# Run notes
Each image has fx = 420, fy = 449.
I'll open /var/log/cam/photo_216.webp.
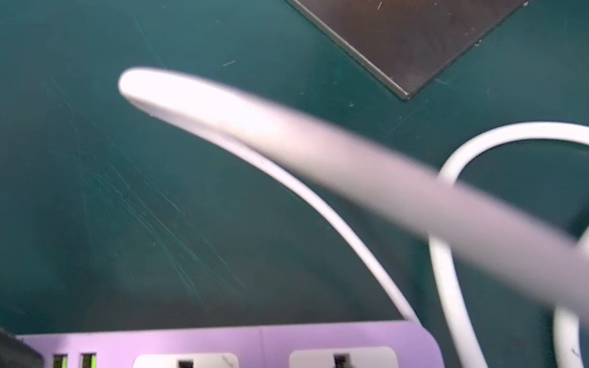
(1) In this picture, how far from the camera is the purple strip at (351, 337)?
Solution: Around 14.8 centimetres
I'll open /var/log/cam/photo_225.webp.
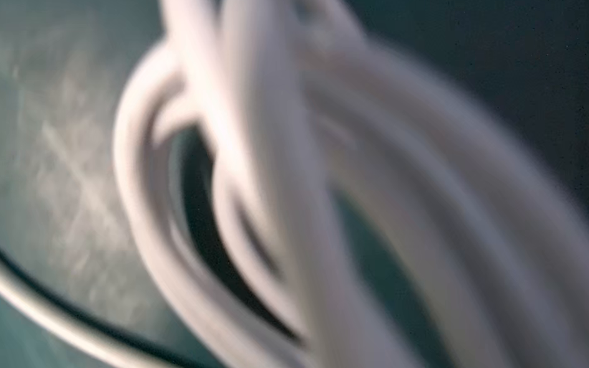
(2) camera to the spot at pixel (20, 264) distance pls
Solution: Around 8.4 centimetres
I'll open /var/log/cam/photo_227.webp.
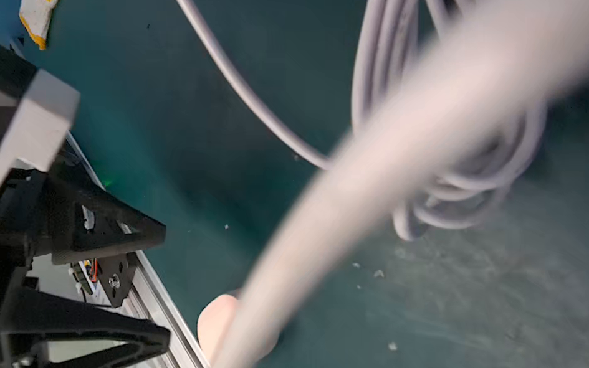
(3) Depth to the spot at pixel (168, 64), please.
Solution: Around 28.7 centimetres
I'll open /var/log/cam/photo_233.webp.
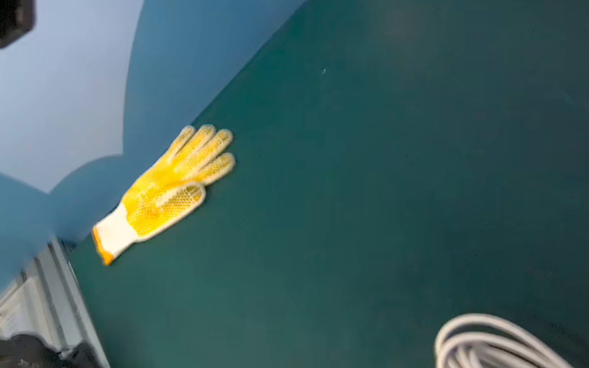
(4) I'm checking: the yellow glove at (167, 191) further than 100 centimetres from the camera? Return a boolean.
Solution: False
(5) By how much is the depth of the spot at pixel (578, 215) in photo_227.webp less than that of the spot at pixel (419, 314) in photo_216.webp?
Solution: 2.7 centimetres
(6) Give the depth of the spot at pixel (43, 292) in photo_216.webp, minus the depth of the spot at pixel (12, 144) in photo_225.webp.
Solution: 7.7 centimetres
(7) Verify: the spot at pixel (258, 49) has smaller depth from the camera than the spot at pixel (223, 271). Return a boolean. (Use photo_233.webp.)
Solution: False
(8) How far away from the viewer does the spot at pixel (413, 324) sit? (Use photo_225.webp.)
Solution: Around 9.6 centimetres
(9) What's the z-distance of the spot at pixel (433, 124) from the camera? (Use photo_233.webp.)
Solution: Around 46.3 centimetres
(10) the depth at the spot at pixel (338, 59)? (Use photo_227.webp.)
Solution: Around 20.6 centimetres
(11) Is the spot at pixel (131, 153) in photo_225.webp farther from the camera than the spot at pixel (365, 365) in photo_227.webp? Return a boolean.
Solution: False
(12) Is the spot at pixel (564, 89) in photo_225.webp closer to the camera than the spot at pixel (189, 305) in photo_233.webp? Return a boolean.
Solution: True
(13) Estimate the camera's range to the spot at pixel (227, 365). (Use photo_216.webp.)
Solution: Around 13.5 centimetres
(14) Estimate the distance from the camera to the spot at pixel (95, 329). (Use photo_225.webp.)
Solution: Around 8.8 centimetres
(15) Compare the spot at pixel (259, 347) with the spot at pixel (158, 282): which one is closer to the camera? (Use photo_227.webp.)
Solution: The spot at pixel (259, 347)
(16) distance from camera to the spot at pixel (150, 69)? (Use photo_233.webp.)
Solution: Around 60.1 centimetres
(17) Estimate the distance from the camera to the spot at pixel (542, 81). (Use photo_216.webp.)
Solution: Around 25.4 centimetres
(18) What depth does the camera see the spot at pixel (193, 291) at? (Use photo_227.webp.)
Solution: Around 29.9 centimetres
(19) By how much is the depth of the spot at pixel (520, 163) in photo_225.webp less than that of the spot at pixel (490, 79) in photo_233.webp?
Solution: 38.0 centimetres
